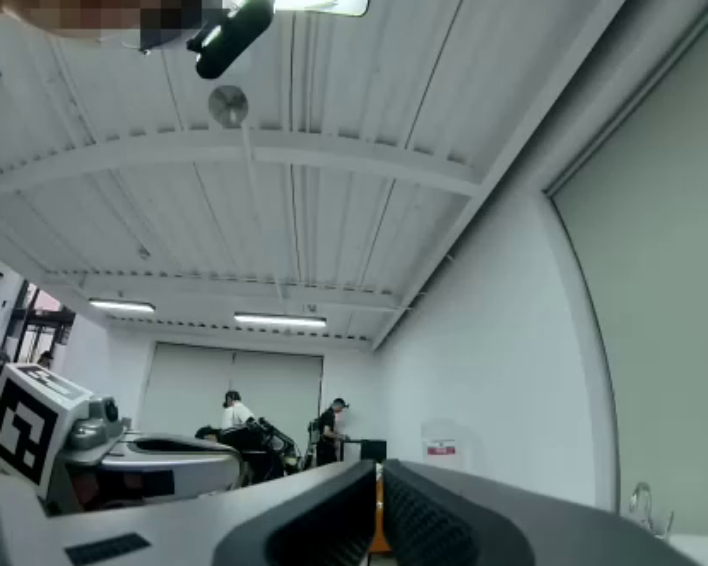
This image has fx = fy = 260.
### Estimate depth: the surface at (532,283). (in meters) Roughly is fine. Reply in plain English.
Seen from the camera, the surface at (532,283) lies at a depth of 1.25 meters.

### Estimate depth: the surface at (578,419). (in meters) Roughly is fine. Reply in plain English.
Seen from the camera, the surface at (578,419) lies at a depth of 0.76 meters.

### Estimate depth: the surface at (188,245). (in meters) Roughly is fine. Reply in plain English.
Seen from the camera, the surface at (188,245) lies at a depth of 2.65 meters.

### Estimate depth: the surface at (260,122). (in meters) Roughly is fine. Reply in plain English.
Seen from the camera, the surface at (260,122) lies at a depth of 1.58 meters.

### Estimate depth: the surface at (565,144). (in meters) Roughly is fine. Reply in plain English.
Seen from the camera, the surface at (565,144) lies at a depth of 1.11 meters.

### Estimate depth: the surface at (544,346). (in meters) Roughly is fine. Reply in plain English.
Seen from the camera, the surface at (544,346) lies at a depth of 1.08 meters.

